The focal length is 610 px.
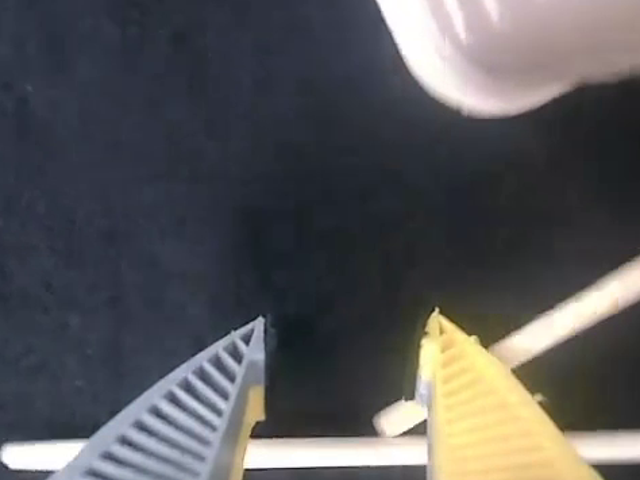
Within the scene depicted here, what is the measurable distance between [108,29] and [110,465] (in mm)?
86

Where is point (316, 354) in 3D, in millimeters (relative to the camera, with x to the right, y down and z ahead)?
(-1, 25, 136)

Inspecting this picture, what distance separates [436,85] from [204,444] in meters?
0.08

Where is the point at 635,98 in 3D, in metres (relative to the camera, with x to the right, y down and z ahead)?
(0.064, -0.029, 0.123)

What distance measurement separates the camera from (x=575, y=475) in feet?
0.28

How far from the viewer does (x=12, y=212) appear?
0.444 feet

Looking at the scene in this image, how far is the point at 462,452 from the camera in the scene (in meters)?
0.09

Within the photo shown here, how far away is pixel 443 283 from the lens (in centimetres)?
13.2

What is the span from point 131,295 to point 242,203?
0.106 feet

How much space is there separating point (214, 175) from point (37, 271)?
4.5 centimetres

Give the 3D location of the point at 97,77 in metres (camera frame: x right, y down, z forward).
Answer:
(-0.046, -0.033, 0.129)

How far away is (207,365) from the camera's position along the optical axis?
110mm

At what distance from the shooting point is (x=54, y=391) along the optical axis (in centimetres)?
14.2

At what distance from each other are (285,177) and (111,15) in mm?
48

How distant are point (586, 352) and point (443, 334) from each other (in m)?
0.03

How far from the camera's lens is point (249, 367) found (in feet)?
0.37

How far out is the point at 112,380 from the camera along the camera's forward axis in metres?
0.14

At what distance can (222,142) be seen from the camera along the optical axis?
13.0cm
